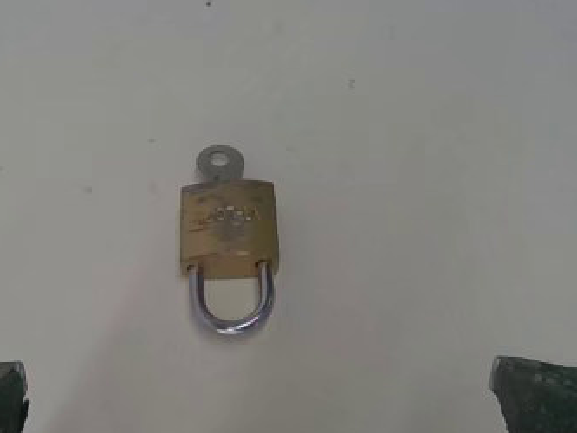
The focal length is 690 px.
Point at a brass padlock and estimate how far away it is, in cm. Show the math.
Location: (227, 212)
Edge pixels: (181, 240), (278, 240)
Span in the image = 278 - 181 = 97 px
Physical span ≈ 2.3 cm
Distance from the camera = focal length · physical span / span in the image = 690 · 2.3 / 97 = 16.4 cm
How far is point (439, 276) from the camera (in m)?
0.16
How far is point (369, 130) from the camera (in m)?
0.18
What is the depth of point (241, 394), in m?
0.15
